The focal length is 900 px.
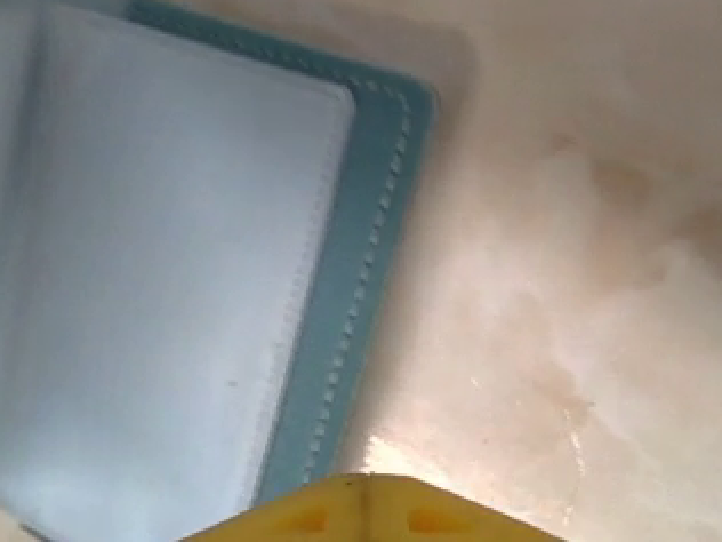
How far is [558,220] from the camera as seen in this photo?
0.466 feet

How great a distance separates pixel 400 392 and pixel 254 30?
66 millimetres

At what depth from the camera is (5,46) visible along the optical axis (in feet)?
0.506

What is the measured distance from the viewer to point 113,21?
0.153 meters

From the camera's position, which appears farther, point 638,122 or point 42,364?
point 42,364

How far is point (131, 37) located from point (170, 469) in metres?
0.075

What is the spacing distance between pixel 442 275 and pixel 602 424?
3.5 centimetres

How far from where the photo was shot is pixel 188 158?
14.9 cm

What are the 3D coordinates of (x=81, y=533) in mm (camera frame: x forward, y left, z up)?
(173, 52, -49)

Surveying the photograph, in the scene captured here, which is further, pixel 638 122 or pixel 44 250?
pixel 44 250

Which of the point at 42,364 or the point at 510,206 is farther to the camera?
the point at 42,364

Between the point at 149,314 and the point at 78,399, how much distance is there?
0.90 inches

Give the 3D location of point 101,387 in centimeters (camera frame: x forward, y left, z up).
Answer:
(16.3, 4.6, -2.0)

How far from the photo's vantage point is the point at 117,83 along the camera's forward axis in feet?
0.495

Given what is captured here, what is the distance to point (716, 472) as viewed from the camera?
14.3cm

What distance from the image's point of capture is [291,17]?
5.81 inches

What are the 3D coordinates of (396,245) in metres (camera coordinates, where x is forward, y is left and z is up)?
(0.148, -0.006, 0.004)

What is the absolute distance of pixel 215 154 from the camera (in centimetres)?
14.8

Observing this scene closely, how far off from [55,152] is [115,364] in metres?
0.039

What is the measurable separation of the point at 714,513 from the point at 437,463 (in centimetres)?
4.5

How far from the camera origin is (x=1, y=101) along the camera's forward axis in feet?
0.515
